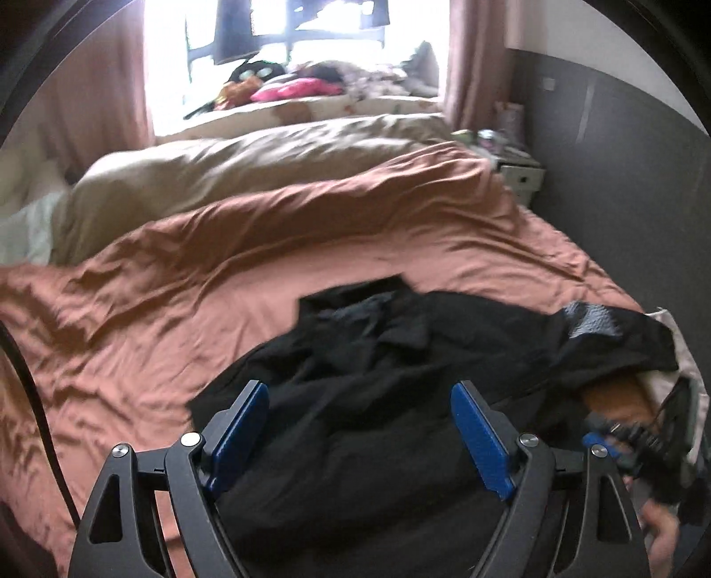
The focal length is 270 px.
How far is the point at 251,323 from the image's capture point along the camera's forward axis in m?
0.395

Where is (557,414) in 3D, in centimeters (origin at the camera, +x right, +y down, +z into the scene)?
(24.7, 13.0, 25.2)

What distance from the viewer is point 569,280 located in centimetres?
44.1

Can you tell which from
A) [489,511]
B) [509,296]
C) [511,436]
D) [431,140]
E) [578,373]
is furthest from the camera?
[431,140]

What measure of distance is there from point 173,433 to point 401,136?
0.892 metres

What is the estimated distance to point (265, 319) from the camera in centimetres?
39.7

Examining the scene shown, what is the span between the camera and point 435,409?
0.968ft

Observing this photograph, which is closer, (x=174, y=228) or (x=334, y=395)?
(x=334, y=395)

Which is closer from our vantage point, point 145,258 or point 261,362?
point 261,362

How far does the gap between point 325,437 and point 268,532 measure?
0.406 feet

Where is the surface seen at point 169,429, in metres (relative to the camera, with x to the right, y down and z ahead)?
(-0.249, 0.161, 0.276)

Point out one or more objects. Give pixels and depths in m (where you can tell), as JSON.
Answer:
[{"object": "beige duvet", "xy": [231, 174], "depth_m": 0.615}, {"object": "bed", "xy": [266, 276], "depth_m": 0.462}, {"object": "black shirt", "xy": [400, 378], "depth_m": 0.307}, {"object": "bright window", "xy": [302, 40]}, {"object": "small white nightstand", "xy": [522, 176], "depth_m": 1.095}]

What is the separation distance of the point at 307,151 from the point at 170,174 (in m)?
0.405

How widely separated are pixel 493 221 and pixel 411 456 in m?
0.512

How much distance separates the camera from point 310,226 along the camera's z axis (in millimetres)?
510

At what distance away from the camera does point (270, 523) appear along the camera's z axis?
0.197 m

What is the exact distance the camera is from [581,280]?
44.1 centimetres

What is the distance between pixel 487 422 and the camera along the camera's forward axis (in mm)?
81
